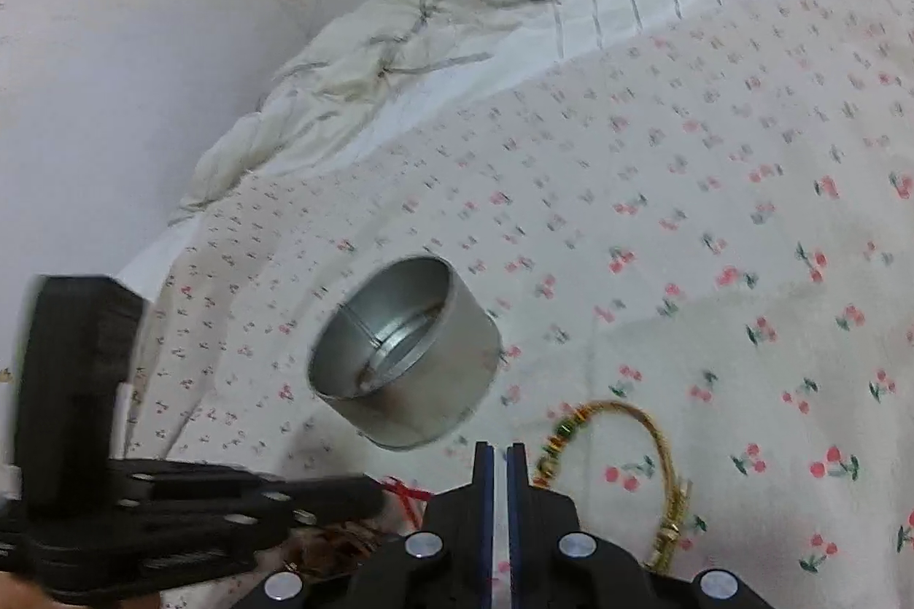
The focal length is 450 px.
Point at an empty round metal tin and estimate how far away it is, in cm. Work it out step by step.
Location: (440, 399)
Opposite edges: (346, 419), (471, 294)
Size in the image = √((471 - 346)² + (419 - 294)²) = 177 px
True size ≈ 9.4 cm
Depth = focal length × true size / size in the image = 450 × 9.4 / 177 = 23.9 cm
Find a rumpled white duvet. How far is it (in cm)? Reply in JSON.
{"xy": [389, 63], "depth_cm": 73.2}
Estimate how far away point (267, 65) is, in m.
0.867
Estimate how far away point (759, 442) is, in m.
0.142
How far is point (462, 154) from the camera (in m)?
0.414
